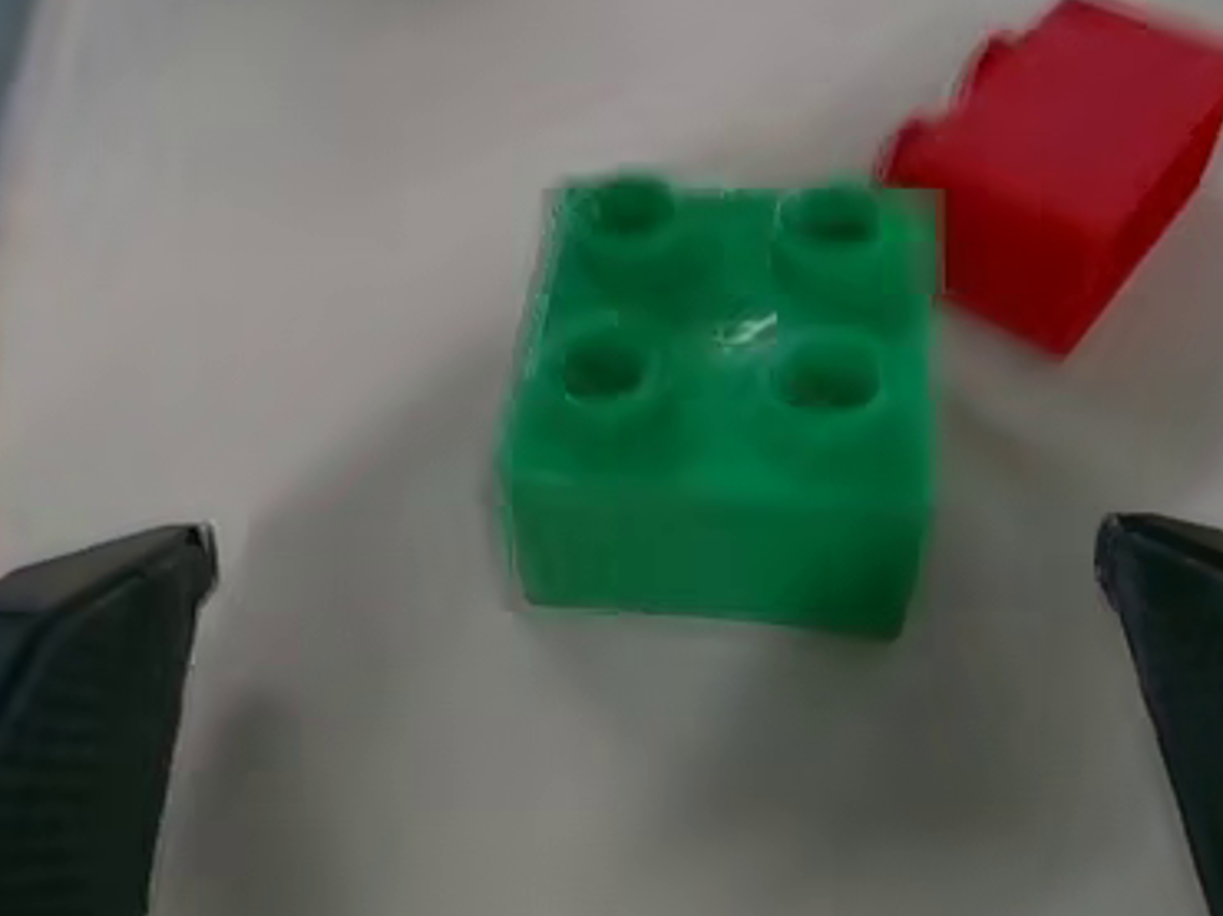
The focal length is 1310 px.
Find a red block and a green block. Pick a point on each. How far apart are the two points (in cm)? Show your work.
Red block: at (1069, 153), depth ≈ 11.5 cm
Green block: at (718, 438), depth ≈ 9.6 cm
Gap in the image plane ≈ 4.1 cm
Depth gap = 11.5 - 9.6 = 1.9 cm
Distance = sqrt(gap in the image plane^2 + depth gap^2) = sqrt(4.1^2 + 1.9^2) = 4.5 cm
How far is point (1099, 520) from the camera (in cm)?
10.8
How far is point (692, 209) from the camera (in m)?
0.10
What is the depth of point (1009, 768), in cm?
9.6
